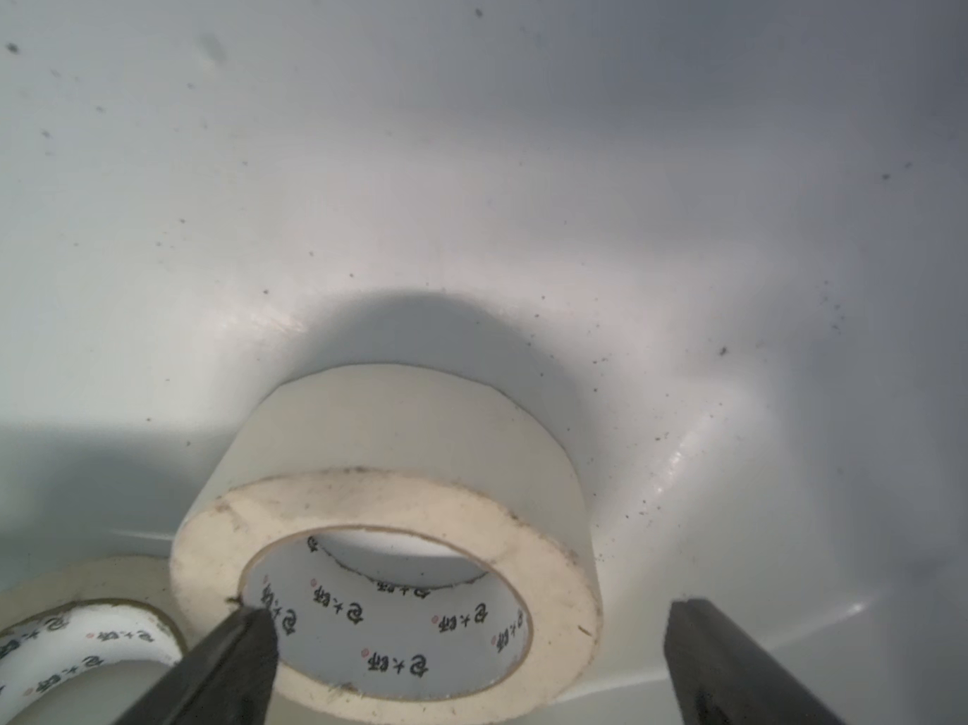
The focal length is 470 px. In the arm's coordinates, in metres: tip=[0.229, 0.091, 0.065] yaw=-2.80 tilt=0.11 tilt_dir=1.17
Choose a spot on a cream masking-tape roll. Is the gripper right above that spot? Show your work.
Cream masking-tape roll: pixel (389, 517)
Where the gripper would land: (468, 565)
Error right in the picture ≈ -0.018 m
Error up in the picture ≈ 0.014 m
Picture right, in the arm's axes = (cos(yaw), sin(yaw)) = (cos(-2.80), sin(-2.80)) = (-0.942, -0.335)
Picture up, in the arm's axes = (-sin(yaw), cos(yaw)) = (0.335, -0.942)
Move = error right × picture right + error up × picture up = -0.018 × (-0.942, -0.335) + 0.014 × (0.335, -0.942) = (0.022, -0.007) m
New position = tip + move = (0.229, 0.091) + (0.022, -0.007) = (0.251, 0.084) m
Length of the move = √(0.022² + (-0.007)²) = 0.023 m
Lined up (within 0.02 m)? 0.023 ≥ 0.02, so no
